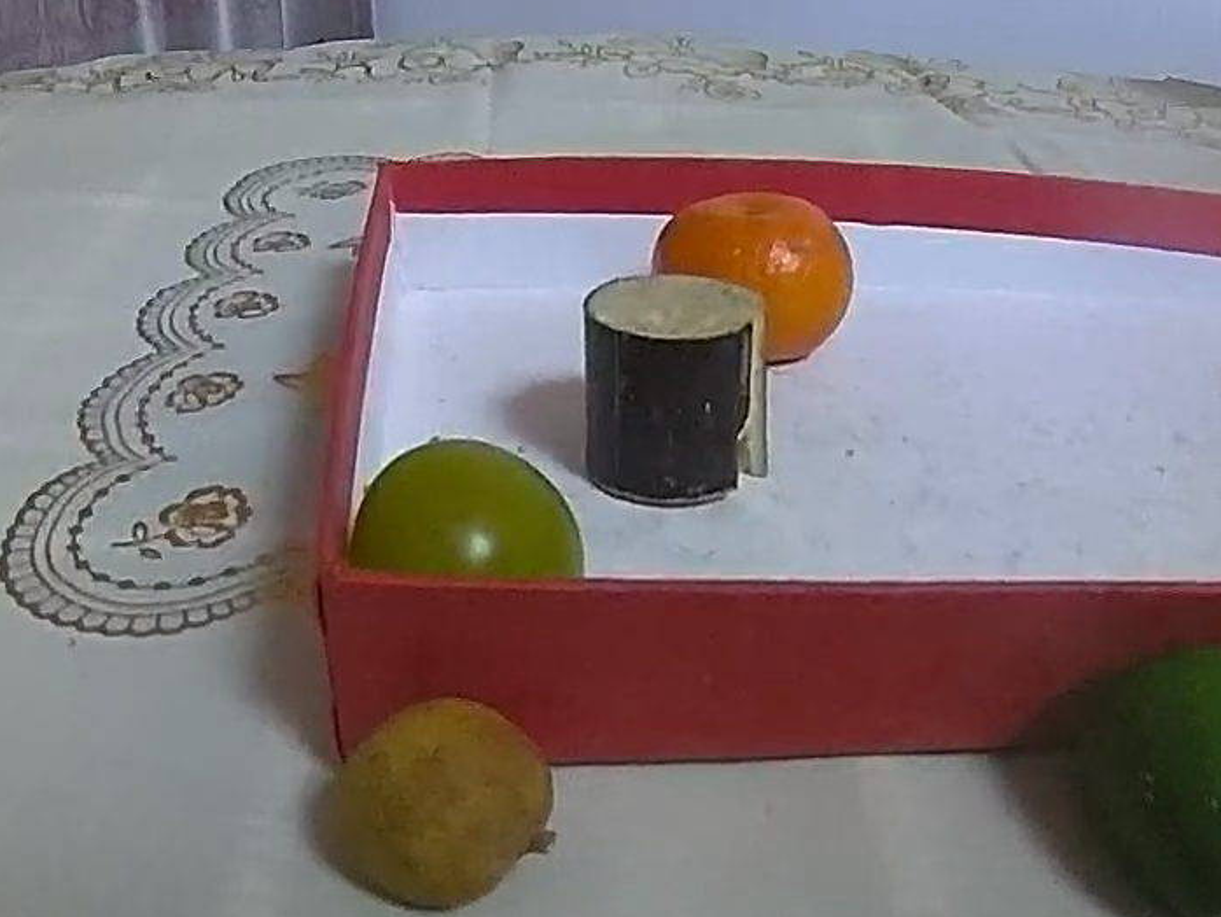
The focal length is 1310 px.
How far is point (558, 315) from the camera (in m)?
0.32
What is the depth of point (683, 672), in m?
0.18
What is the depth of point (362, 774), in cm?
16.4
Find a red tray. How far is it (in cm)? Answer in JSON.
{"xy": [1122, 531], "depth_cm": 24.4}
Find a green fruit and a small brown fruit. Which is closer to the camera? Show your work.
Green fruit: pixel (450, 506), depth ≈ 18.6 cm
Small brown fruit: pixel (441, 798), depth ≈ 15.9 cm
Compare the depths: 15.9 < 18.6
Closer to the camera: small brown fruit
